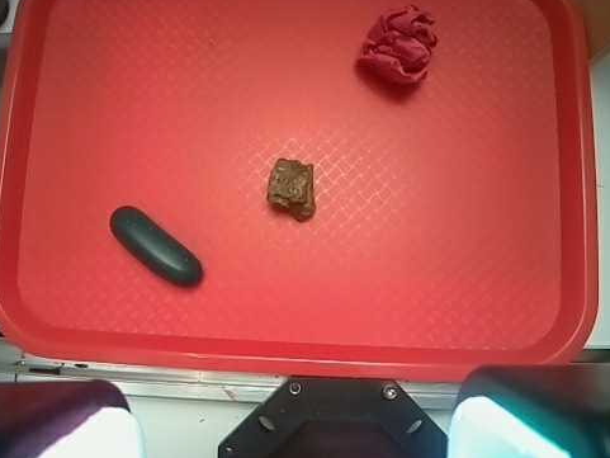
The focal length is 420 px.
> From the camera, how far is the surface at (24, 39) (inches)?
Approximately 12.1 inches
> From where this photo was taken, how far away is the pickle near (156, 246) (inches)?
Approximately 11.1 inches
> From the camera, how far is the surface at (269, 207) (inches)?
Approximately 12.2 inches
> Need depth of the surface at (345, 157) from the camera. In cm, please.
Approximately 31.8 centimetres
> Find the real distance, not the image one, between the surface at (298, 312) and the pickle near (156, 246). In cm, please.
Approximately 11.1 centimetres
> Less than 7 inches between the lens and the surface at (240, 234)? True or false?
False
